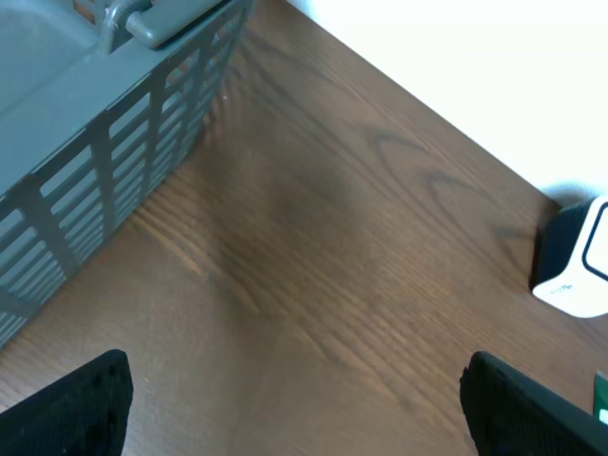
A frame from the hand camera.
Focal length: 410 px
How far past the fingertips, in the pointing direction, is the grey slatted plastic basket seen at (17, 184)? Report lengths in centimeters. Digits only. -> 3.0
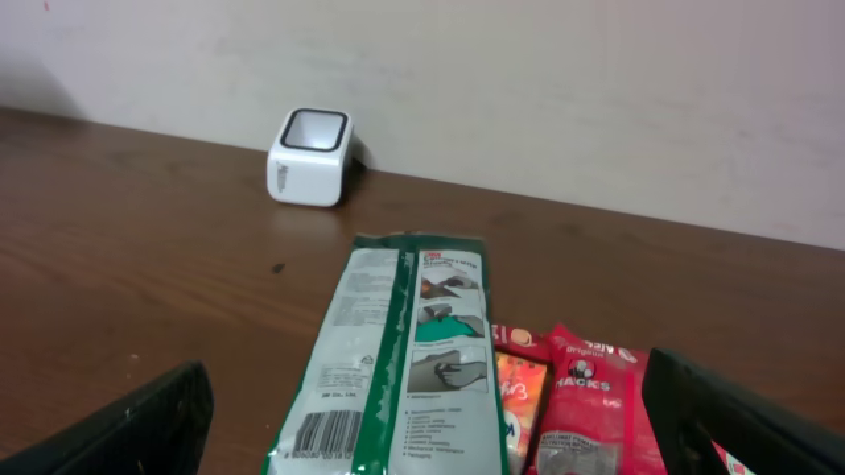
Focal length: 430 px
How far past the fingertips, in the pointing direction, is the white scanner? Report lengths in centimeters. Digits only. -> 42.4
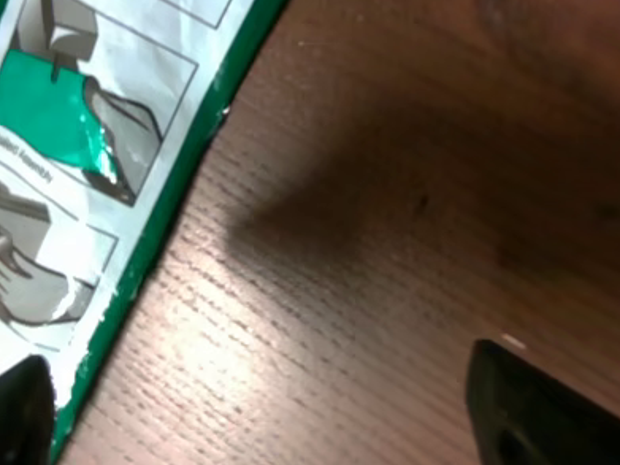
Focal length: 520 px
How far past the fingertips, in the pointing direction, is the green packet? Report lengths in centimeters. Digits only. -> 5.9
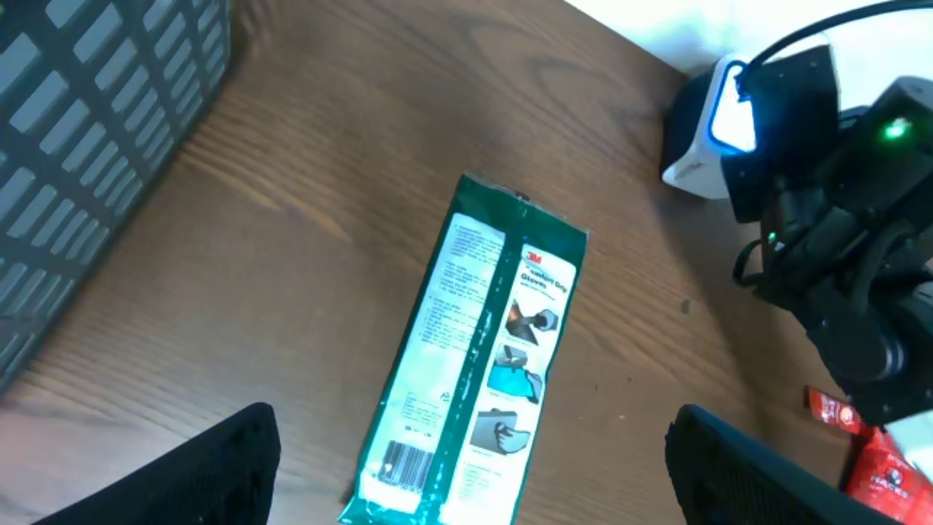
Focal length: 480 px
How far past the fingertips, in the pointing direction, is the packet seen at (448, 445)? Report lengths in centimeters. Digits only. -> 20.1
